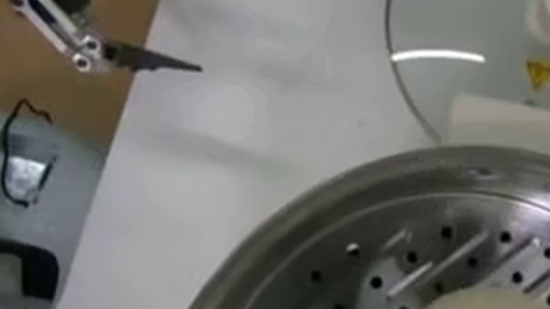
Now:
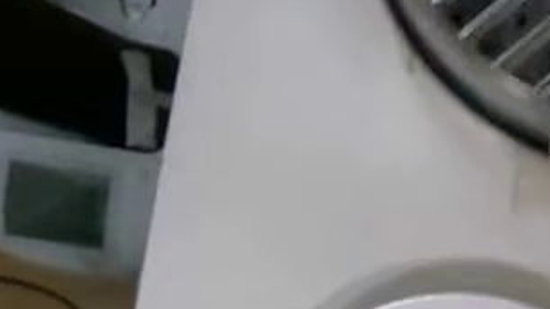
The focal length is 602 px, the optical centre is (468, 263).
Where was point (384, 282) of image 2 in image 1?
out of view
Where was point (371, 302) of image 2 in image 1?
out of view
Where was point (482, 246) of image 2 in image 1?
out of view
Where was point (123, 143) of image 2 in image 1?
out of view
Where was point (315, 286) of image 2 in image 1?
out of view
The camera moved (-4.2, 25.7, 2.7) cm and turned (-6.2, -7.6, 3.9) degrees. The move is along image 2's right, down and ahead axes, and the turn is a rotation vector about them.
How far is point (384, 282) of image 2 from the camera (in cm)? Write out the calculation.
Same point in image 1: out of view, so can't triangulate
Depth by eye ~ 44.9 cm
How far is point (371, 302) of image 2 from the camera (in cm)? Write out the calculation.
Same point in image 1: out of view, so can't triangulate
Depth by eye ~ 44.8 cm
